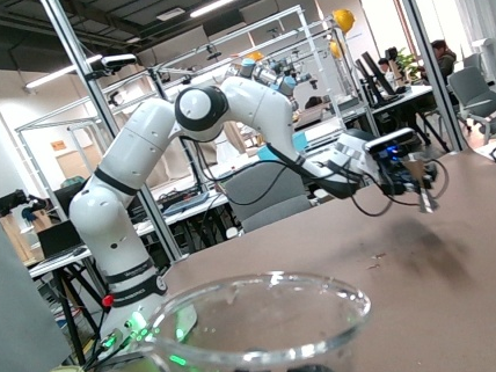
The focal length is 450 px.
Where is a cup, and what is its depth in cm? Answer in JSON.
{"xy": [252, 352], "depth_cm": 9.7}
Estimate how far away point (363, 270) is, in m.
1.008
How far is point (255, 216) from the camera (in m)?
2.524
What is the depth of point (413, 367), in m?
0.639
